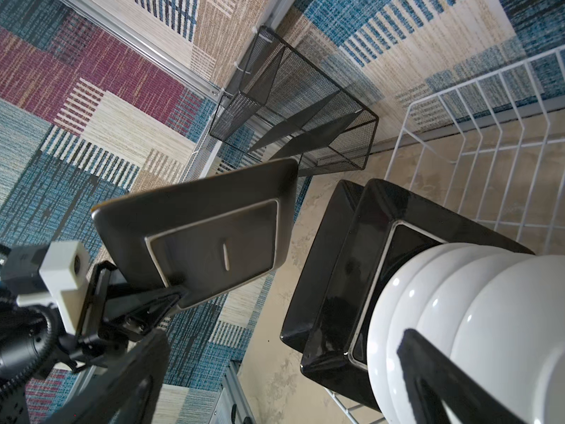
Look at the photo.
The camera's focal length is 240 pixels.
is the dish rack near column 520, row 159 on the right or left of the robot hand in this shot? right
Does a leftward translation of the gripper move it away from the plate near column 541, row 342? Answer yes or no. yes
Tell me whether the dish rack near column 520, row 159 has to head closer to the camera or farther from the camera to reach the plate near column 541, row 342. closer
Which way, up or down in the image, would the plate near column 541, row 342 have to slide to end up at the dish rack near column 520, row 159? up
